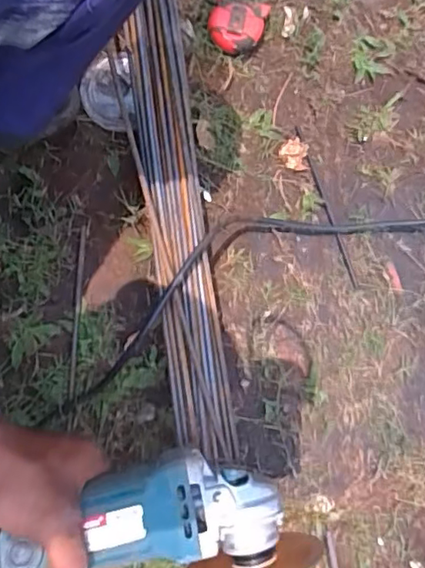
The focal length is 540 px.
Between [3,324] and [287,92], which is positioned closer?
[3,324]

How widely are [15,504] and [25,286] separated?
0.765ft

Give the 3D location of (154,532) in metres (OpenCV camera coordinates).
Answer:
(-0.038, 0.158, 0.387)

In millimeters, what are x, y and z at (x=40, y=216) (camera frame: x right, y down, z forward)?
(-180, -71, 564)

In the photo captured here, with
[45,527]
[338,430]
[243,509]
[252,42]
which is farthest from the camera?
[252,42]

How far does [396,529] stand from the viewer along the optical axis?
515 millimetres

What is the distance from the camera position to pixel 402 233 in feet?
1.855

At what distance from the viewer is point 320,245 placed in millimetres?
558

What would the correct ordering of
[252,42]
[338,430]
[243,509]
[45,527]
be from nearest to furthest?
[45,527]
[243,509]
[338,430]
[252,42]

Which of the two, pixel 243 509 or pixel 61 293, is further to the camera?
pixel 61 293

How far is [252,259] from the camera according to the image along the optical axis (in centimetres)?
55.1

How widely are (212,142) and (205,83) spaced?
0.075m

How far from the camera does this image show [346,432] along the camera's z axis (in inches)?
20.78

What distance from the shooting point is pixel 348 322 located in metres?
0.540

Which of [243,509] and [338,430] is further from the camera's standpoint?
[338,430]

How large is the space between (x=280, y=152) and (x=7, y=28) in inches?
13.94

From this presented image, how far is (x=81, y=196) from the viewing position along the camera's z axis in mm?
572

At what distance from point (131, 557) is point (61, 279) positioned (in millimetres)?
260

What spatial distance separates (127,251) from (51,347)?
116mm

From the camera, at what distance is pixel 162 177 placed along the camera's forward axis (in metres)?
0.508

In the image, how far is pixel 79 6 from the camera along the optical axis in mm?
260

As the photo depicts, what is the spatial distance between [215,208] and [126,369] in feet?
0.594

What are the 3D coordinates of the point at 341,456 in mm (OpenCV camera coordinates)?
(116, 150, 523)
